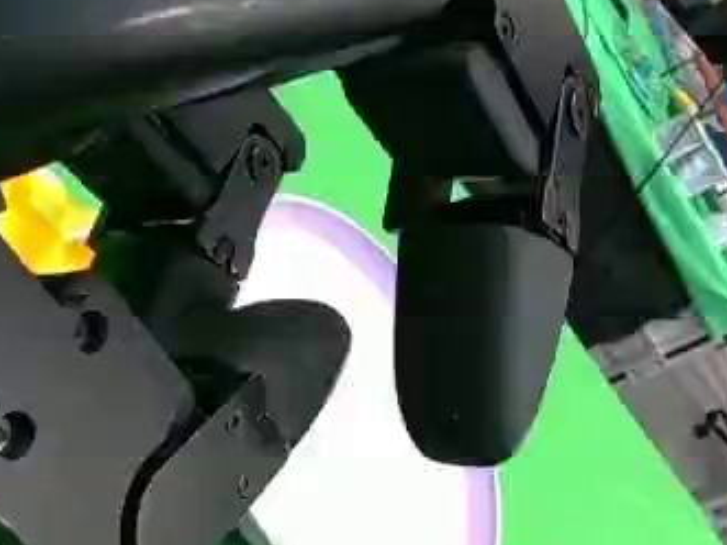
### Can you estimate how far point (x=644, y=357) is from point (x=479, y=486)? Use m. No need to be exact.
1.0 m

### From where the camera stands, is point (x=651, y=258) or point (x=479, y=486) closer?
point (x=479, y=486)

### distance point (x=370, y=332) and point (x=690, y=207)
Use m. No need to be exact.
0.9 m

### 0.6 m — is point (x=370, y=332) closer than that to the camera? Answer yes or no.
yes

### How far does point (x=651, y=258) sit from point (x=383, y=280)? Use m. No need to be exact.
0.9 m

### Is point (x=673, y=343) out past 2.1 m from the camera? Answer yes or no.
no

